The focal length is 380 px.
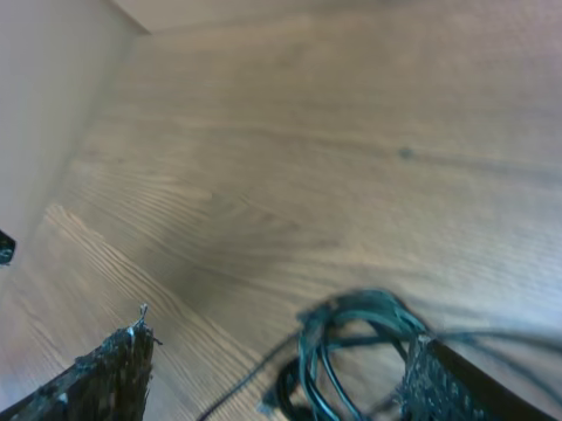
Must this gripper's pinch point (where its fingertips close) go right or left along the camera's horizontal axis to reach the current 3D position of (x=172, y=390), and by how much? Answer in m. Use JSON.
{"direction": "left", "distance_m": 0.109}

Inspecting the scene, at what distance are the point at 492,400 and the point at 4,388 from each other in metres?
0.767

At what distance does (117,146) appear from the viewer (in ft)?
2.175

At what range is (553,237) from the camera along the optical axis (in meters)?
0.233

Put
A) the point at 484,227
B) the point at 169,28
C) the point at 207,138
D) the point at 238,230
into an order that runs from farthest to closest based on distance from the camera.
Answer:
the point at 169,28
the point at 207,138
the point at 238,230
the point at 484,227

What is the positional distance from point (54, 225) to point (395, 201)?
0.658 m

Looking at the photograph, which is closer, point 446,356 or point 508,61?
point 446,356

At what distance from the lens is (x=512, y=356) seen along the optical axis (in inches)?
8.87

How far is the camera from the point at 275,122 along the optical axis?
0.431m

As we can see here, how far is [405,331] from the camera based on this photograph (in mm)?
266

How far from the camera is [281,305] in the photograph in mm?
338

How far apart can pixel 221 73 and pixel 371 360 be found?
1.404ft

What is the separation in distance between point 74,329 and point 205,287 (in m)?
0.266

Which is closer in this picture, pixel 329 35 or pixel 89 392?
pixel 89 392

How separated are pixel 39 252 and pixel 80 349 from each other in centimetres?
29.5

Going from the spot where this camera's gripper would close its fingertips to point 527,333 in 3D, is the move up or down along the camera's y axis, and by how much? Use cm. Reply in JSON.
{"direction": "down", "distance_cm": 3.9}

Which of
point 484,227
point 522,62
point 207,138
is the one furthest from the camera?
point 207,138

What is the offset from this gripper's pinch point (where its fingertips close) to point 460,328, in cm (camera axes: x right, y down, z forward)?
(11.7, 4.3, 15.2)

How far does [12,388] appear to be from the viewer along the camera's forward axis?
1.935 feet

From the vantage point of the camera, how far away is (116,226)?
56.7 centimetres

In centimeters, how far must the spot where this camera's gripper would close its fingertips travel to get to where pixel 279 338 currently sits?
24.5

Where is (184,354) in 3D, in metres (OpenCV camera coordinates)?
(-0.099, 0.148, 0.389)

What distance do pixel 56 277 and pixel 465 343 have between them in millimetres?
626

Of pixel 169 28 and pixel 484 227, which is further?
pixel 169 28

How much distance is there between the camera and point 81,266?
1.938 feet

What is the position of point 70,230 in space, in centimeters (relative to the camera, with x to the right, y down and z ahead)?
(-36.5, 3.6, 66.0)

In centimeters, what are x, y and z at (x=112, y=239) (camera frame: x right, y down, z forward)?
(-24.6, 4.2, 55.9)
